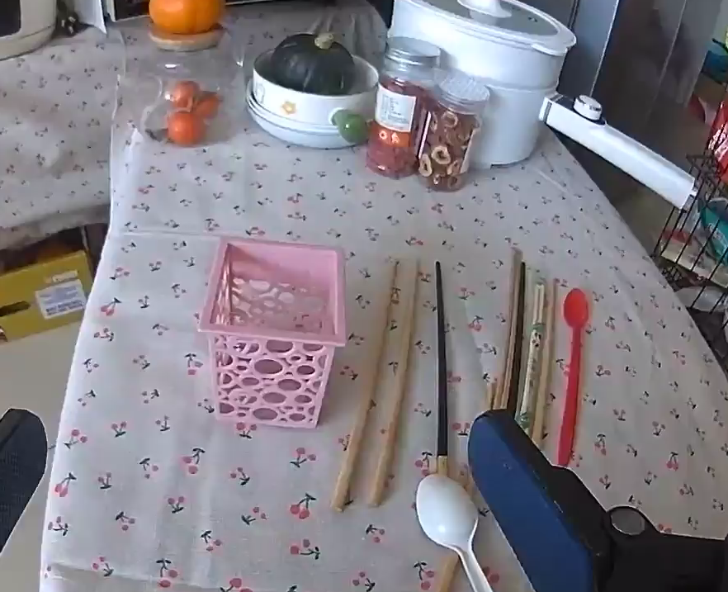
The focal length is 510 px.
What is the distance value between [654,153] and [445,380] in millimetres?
386

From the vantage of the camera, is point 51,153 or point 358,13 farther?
point 358,13

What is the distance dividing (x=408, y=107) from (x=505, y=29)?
0.145 meters

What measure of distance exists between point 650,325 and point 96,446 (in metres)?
0.510

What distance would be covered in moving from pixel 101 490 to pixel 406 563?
19.4cm

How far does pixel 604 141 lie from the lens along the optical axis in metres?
0.528

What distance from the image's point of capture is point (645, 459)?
0.356m

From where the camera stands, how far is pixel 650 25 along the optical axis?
0.746 meters

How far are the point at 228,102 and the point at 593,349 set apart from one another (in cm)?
50.3

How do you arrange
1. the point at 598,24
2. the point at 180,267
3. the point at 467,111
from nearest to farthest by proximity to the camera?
the point at 180,267 → the point at 467,111 → the point at 598,24

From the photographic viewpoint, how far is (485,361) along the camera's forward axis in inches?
15.96

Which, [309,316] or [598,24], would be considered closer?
[309,316]

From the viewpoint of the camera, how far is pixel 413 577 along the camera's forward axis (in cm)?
27.4

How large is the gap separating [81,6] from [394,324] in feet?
1.923

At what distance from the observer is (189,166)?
20.13 inches

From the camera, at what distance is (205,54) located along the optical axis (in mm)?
492

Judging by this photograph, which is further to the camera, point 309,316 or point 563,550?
point 309,316

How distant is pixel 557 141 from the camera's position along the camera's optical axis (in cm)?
70.9

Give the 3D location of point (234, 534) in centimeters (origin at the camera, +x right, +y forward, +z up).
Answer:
(-7.2, 27.2, -14.4)

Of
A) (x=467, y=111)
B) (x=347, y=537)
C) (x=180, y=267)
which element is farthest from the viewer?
(x=467, y=111)

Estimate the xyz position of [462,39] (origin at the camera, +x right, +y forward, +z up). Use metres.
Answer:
(0.116, 0.486, 0.268)

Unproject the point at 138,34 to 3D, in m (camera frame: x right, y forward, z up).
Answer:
(-0.290, 0.566, 0.354)

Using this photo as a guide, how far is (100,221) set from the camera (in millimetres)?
683
